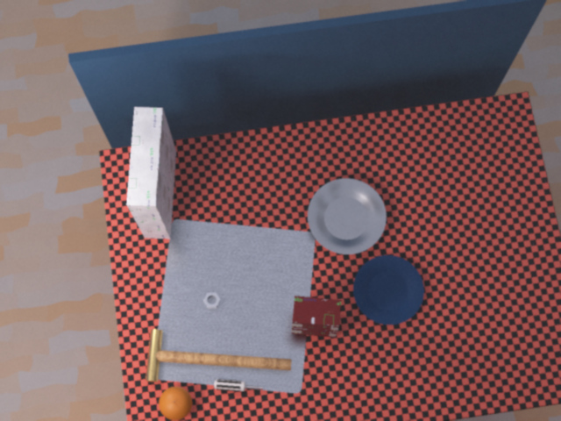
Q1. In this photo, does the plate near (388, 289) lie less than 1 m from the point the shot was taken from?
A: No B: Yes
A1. A

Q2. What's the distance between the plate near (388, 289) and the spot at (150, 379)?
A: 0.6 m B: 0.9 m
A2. A

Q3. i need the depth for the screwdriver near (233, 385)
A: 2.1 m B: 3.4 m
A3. A

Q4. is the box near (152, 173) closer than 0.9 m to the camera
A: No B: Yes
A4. A

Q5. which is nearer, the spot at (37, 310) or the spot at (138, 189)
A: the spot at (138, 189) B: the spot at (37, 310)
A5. A

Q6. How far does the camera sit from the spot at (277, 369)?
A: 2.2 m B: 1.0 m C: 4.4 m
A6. A

